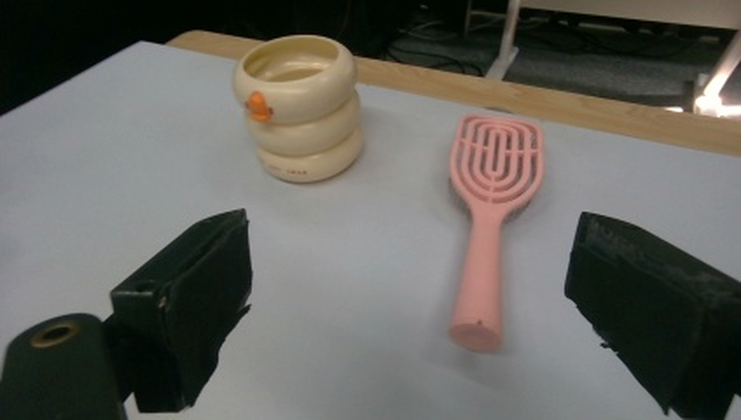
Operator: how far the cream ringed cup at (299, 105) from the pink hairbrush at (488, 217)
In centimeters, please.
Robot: approx. 16.2 centimeters
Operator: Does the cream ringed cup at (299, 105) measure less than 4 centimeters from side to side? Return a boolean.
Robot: false
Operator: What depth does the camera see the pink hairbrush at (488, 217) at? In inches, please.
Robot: approx. 10.9 inches
